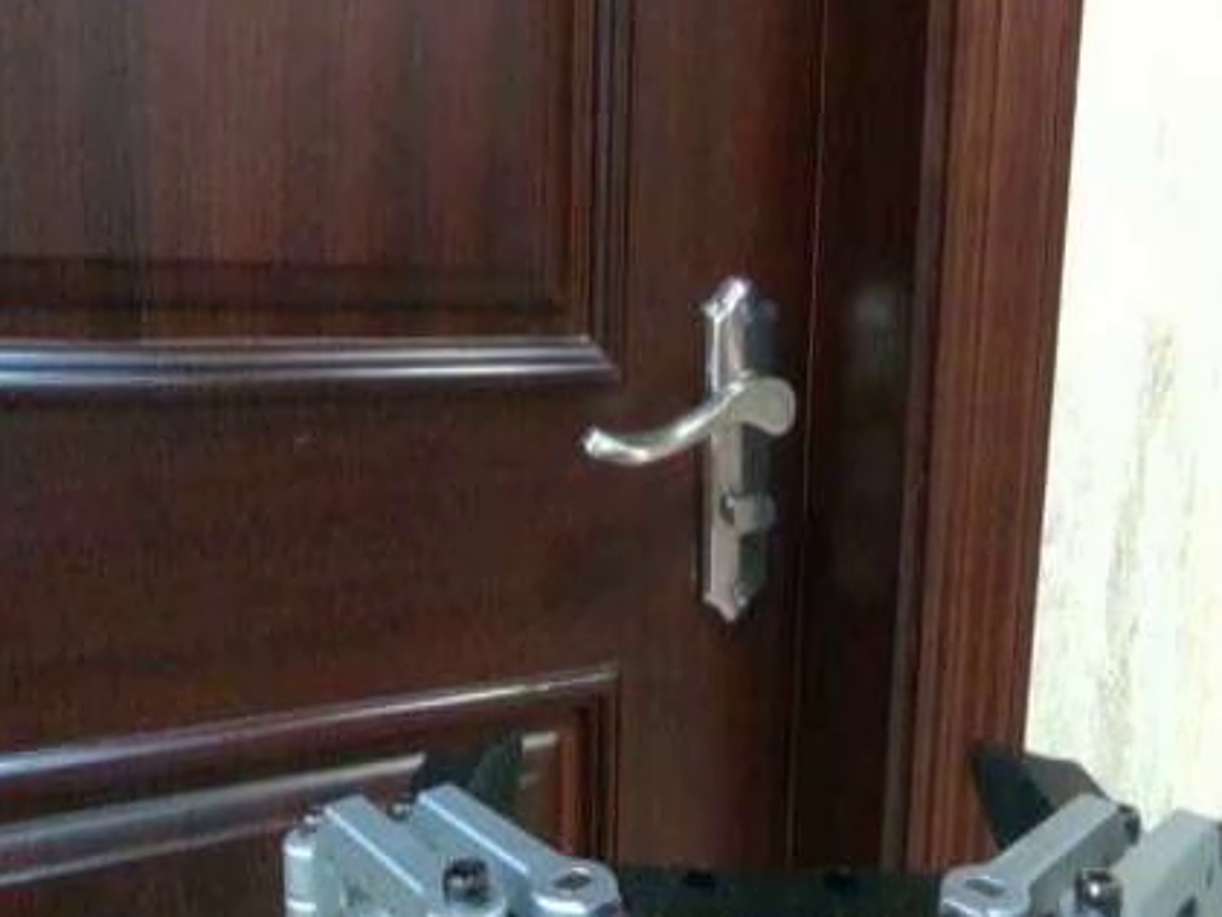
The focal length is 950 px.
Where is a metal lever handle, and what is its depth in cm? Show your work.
Pixel: (756, 401)
Edge pixels: (583, 446), (793, 399)
Size in pixels = sqrt((793 - 583)**2 + (446 - 399)**2) = 215 px
Actual size ~ 12.0 cm
Distance from the camera = focal length * actual size / size in pixels = 950 * 12.0 / 215 = 53.0 cm
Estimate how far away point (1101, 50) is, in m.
0.52
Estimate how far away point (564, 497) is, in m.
0.54
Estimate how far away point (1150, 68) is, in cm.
54.0
